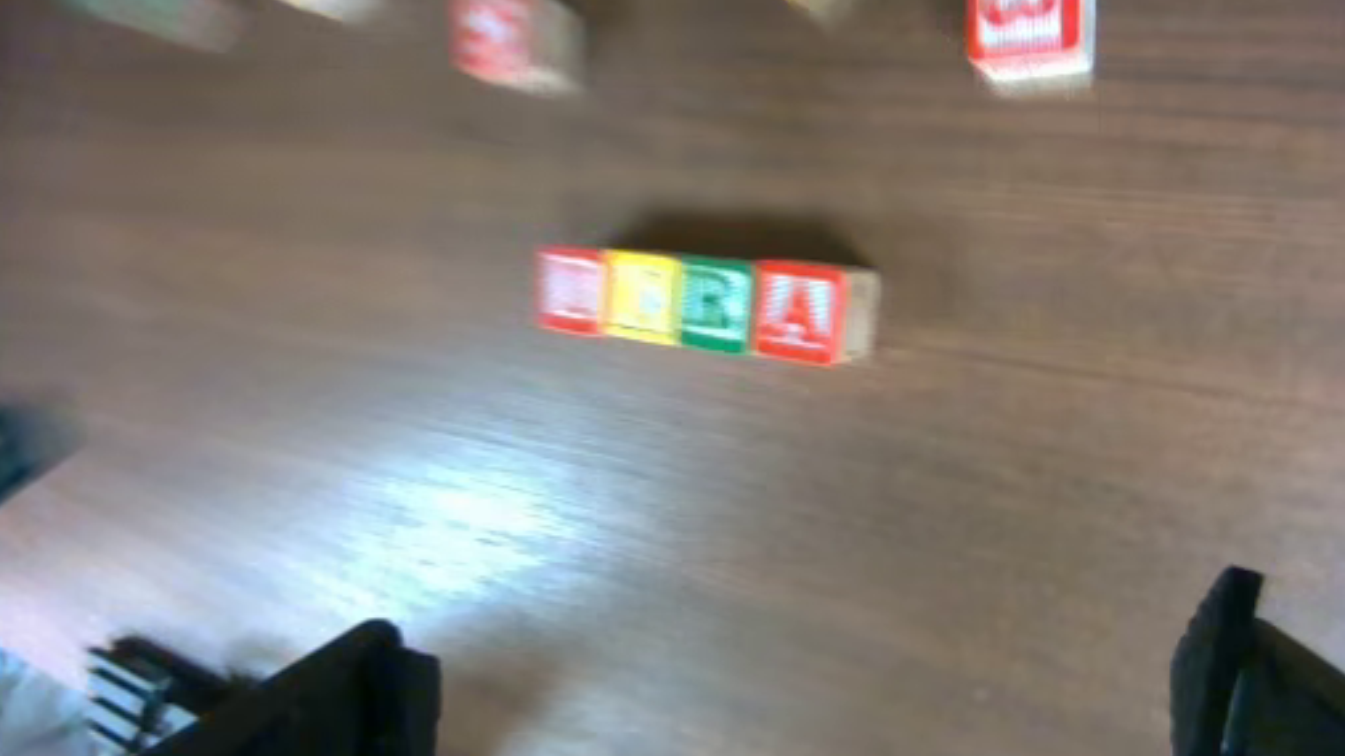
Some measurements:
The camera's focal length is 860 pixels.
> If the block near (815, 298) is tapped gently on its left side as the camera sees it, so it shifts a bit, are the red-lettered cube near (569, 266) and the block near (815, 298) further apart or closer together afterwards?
further apart
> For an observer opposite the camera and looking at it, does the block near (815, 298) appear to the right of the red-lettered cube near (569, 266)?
no
